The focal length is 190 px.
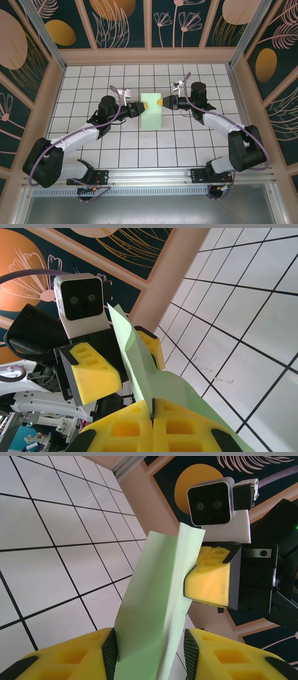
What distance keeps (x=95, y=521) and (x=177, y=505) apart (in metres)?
0.363

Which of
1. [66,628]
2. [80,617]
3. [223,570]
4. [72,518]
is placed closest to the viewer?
[223,570]

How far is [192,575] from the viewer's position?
137 mm

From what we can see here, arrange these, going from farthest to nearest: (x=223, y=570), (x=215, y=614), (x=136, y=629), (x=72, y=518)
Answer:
(x=215, y=614) → (x=72, y=518) → (x=223, y=570) → (x=136, y=629)

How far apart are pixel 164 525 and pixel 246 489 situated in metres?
0.573

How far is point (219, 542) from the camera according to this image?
189 millimetres

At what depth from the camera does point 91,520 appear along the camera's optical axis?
0.459 metres

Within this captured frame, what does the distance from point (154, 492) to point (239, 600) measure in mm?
648

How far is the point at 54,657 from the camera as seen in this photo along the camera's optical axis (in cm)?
6.4

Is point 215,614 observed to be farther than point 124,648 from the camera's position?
Yes

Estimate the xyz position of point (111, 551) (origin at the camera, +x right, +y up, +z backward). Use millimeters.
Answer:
(-93, 43, -468)

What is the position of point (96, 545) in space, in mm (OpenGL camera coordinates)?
(-122, 52, -429)

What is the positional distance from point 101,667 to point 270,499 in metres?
0.701

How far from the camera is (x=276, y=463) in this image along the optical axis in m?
0.566

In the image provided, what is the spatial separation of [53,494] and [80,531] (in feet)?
0.308

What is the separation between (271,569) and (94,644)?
0.177m

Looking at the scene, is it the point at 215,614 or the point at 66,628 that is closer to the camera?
the point at 66,628

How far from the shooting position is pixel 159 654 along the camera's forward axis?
0.092 meters

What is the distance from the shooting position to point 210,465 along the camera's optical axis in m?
0.644

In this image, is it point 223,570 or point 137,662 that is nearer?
point 137,662

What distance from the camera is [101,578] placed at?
1.287 ft

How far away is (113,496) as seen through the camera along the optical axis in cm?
62.0

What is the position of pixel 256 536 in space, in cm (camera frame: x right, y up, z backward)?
(13.9, 4.1, -23.9)
